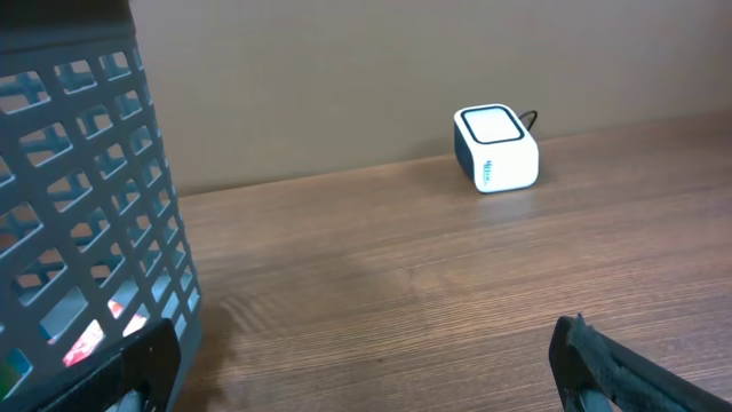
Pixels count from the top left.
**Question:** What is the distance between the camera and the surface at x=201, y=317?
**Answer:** approx. 36.4 cm

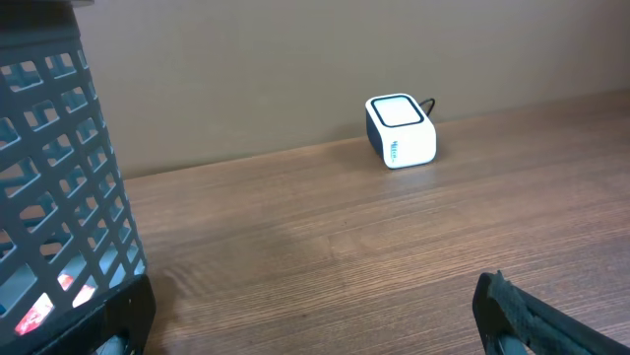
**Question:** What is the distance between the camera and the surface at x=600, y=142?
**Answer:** approx. 52.5 cm

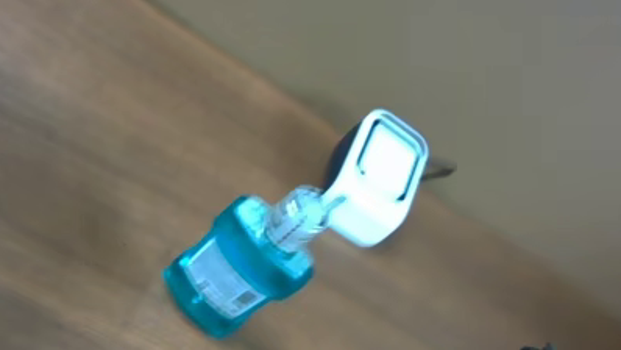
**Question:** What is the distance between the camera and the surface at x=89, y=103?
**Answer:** approx. 47.1 cm

